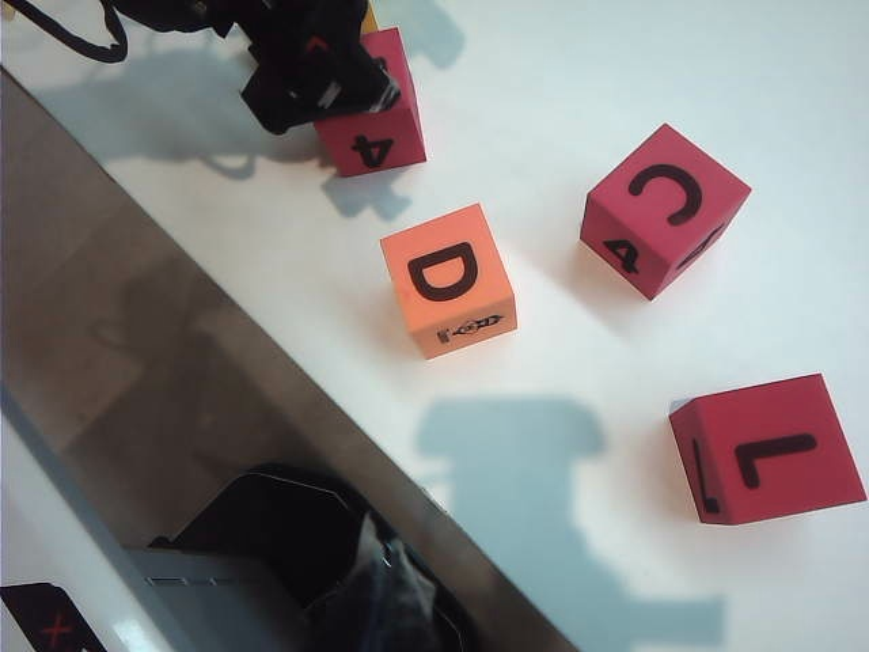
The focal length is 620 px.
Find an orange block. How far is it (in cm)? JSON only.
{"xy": [454, 292], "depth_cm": 27.9}
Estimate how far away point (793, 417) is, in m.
0.244
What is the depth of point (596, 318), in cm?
31.9
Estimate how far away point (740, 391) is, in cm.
25.1
